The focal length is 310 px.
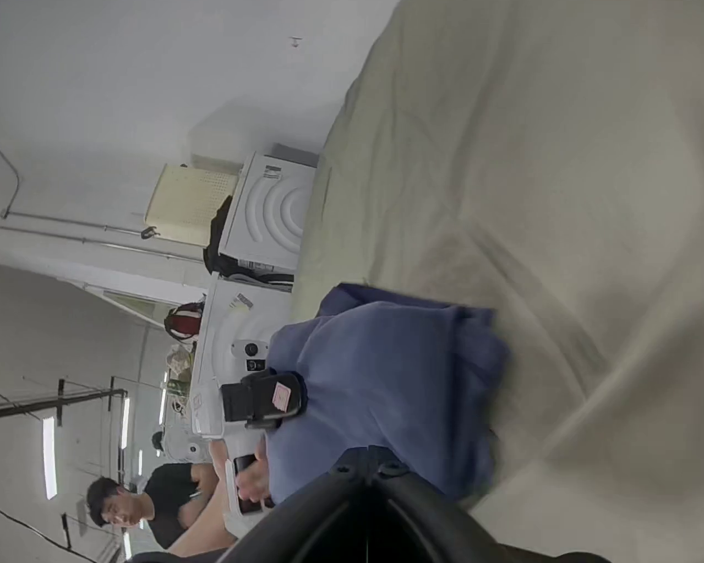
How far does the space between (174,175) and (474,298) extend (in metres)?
1.797

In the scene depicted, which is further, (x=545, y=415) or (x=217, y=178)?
(x=217, y=178)

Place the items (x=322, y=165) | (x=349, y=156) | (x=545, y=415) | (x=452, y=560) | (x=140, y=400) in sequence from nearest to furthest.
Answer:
(x=452, y=560) < (x=545, y=415) < (x=349, y=156) < (x=322, y=165) < (x=140, y=400)

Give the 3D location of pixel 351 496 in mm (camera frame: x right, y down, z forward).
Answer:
(-1, 60, 73)

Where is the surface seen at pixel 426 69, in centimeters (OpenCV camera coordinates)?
(8.6, -26.1, 32.1)

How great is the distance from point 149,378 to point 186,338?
252.0cm

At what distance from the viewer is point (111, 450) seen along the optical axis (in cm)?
249.1

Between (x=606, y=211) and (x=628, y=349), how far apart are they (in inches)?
2.29

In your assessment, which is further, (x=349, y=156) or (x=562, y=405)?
(x=349, y=156)

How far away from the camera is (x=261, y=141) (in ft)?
4.990

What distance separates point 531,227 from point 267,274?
129.4cm

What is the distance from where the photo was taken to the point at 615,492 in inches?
2.61

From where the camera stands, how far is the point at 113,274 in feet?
6.277

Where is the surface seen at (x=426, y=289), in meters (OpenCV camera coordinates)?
(0.057, 0.006, 0.236)

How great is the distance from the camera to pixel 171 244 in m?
2.011

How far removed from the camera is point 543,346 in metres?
0.122

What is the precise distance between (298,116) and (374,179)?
113.7 centimetres

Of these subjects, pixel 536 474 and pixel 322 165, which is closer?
pixel 536 474

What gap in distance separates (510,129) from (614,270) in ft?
0.385

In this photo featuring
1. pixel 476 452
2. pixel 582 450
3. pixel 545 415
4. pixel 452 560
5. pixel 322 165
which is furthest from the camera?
pixel 322 165

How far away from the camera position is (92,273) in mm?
1931

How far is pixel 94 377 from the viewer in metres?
2.703

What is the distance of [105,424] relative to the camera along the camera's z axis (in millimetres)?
2565
